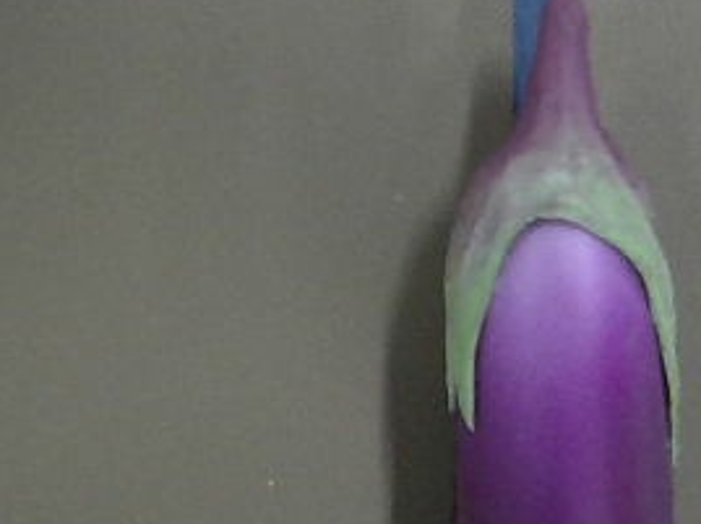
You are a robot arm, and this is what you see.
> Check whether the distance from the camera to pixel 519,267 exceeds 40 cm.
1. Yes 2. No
2
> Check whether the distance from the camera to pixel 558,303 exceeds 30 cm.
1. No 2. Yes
1
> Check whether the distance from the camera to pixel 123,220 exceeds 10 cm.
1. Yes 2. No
1
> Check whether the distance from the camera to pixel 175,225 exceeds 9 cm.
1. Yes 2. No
1
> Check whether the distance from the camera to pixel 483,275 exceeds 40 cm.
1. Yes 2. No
2
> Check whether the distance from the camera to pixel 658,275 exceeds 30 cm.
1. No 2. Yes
1
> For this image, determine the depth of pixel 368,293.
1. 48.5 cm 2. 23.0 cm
2
